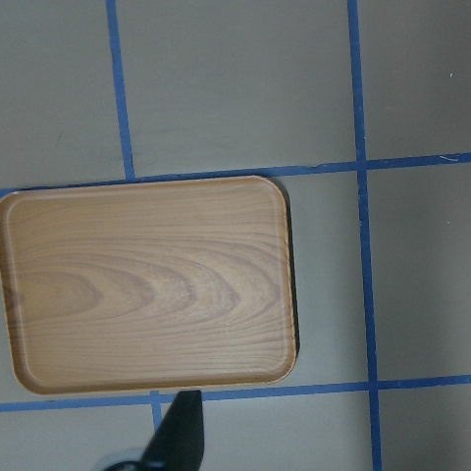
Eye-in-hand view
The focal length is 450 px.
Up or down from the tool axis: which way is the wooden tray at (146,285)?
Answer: Down
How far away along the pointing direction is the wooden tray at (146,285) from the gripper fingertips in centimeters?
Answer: ~33.0cm
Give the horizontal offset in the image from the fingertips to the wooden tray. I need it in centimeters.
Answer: Left 18.4cm
